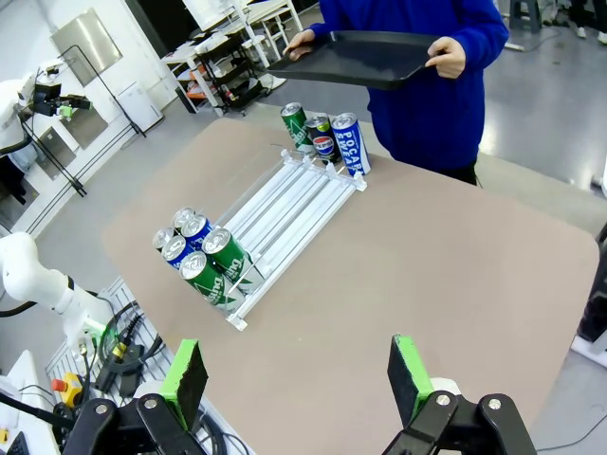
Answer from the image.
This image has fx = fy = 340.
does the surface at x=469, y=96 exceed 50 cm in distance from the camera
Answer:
Yep.
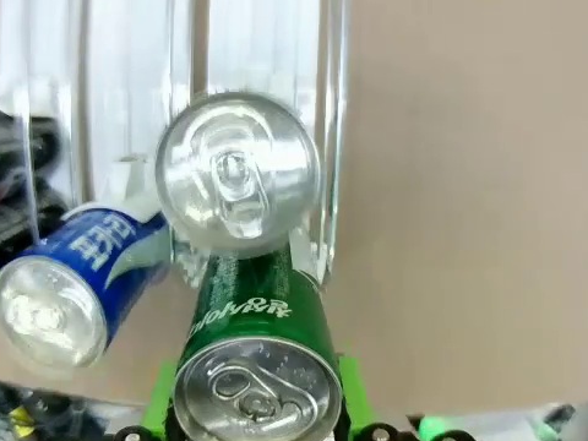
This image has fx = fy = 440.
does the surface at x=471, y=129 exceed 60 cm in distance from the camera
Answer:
Nope.
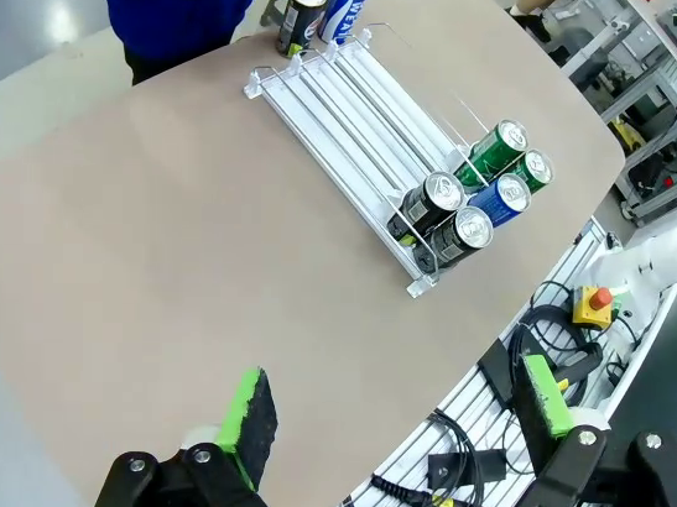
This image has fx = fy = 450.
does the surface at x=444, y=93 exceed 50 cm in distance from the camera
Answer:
Yep.
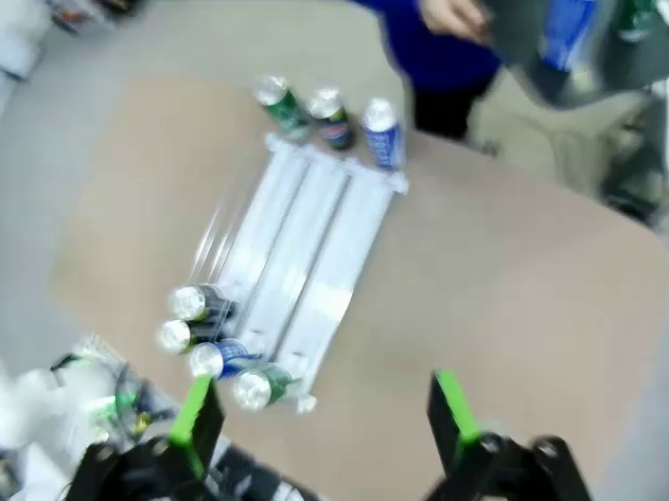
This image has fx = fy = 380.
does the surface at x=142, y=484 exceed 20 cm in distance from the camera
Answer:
Nope.
